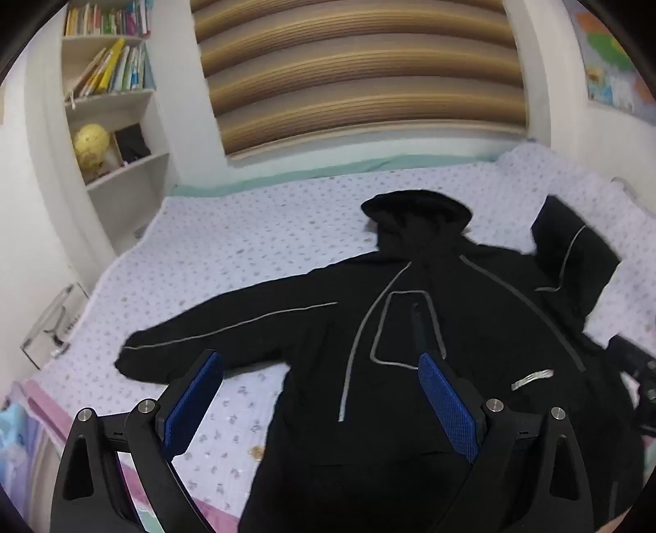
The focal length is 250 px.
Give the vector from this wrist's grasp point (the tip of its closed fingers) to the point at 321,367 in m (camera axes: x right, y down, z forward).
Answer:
(-0.002, 0.090, 0.215)

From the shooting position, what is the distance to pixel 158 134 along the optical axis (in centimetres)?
94.8

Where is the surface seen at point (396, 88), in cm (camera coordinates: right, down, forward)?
(28.7, -74.7, 75.8)

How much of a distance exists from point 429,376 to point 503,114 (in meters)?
1.22

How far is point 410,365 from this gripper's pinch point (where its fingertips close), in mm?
230

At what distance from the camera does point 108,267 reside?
72.5 centimetres

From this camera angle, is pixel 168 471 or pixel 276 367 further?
pixel 276 367

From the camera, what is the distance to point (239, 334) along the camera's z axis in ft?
1.39

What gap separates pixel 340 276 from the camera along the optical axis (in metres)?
0.50

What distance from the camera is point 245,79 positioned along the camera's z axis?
78.1cm

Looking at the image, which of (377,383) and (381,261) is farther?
(381,261)

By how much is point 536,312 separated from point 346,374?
0.33 metres

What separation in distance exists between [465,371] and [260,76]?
116.2 cm

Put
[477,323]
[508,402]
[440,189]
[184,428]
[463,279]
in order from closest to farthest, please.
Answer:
[184,428]
[508,402]
[477,323]
[463,279]
[440,189]

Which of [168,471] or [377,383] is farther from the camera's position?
[377,383]

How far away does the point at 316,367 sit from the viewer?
13.71 inches

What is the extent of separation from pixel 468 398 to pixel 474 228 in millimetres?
678

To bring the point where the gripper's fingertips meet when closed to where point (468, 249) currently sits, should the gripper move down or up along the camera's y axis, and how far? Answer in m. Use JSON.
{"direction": "up", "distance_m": 0.100}

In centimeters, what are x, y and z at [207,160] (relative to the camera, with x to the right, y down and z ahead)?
(-55.0, -56.4, 102.2)

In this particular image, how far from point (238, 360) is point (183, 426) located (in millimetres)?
340

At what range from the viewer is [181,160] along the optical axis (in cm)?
102.8

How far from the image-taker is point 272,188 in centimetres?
105.6

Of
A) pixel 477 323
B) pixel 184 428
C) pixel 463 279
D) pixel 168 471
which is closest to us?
pixel 168 471

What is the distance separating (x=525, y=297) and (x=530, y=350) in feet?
0.42

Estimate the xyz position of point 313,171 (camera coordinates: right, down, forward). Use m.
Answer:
(-0.039, -0.458, 1.016)

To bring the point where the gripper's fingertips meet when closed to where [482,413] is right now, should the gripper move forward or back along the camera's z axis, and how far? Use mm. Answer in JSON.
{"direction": "back", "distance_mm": 70}

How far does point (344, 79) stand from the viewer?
764 millimetres
